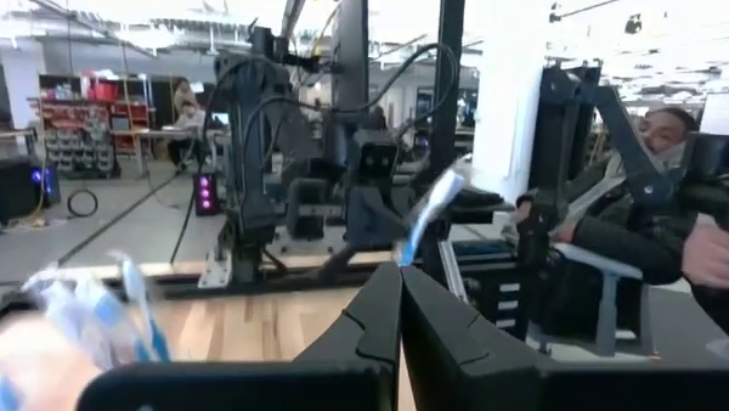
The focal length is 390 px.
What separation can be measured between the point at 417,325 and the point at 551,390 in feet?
0.153

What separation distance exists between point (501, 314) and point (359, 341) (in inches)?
35.82

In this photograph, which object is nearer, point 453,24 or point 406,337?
point 406,337

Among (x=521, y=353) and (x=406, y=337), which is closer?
(x=521, y=353)

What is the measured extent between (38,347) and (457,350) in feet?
2.306

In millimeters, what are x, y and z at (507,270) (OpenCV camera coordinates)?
(318, 145, 874)

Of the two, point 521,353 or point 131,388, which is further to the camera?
point 521,353

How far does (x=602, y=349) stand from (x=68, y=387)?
1.585 m

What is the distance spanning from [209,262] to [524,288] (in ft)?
2.281

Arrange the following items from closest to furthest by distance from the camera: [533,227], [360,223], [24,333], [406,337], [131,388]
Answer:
1. [131,388]
2. [406,337]
3. [360,223]
4. [24,333]
5. [533,227]

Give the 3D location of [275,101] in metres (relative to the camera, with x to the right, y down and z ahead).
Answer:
(-0.130, -0.151, 0.573)

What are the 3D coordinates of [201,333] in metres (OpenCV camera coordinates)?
(-0.251, 0.197, 0.596)

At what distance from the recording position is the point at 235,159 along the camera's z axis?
2.073 feet

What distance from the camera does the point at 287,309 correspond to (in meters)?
0.676

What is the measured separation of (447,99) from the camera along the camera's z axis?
0.684m

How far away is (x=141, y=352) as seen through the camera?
33.9cm

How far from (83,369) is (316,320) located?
323 millimetres

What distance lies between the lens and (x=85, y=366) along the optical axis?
0.509 metres

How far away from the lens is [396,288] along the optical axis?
8.7 cm

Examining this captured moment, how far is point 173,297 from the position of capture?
27.59 inches

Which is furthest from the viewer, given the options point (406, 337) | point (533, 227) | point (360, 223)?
point (533, 227)

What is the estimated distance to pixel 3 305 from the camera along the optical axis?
0.626 meters

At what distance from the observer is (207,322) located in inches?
24.71
